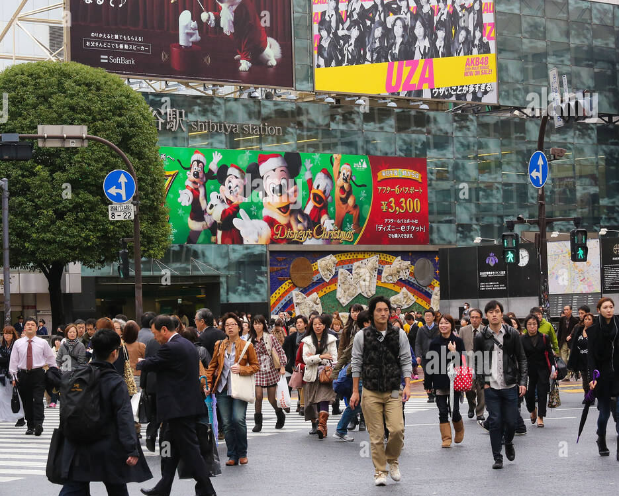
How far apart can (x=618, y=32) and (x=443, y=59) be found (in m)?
13.2

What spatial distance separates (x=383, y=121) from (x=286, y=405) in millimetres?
36269

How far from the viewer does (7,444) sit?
700 inches

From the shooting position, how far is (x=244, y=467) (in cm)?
1409

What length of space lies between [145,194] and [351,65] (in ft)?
53.6

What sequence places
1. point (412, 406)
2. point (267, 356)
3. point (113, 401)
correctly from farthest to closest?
point (412, 406)
point (267, 356)
point (113, 401)

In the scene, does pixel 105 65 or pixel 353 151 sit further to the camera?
pixel 353 151

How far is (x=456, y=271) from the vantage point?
53584 millimetres

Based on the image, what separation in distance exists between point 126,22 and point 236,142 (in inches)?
269

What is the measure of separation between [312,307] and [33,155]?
16.7 meters

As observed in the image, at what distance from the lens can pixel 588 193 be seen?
60495 mm

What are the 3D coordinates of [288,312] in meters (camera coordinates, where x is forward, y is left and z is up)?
(50.29, 0.89, -2.71)

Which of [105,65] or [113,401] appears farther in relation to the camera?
[105,65]

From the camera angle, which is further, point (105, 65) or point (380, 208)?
point (380, 208)

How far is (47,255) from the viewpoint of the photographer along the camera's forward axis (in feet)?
122

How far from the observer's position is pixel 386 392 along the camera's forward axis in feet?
40.3

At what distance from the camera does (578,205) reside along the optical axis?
59923 mm

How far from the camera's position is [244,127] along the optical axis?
164 ft

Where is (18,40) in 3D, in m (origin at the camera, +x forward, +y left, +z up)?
(70.49, 17.21, 12.27)

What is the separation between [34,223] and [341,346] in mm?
22598

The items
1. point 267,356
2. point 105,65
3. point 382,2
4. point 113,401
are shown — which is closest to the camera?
point 113,401

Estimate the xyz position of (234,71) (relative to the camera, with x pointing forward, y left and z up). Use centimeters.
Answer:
(4872, 304, 719)

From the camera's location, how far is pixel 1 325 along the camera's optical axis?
1863 inches
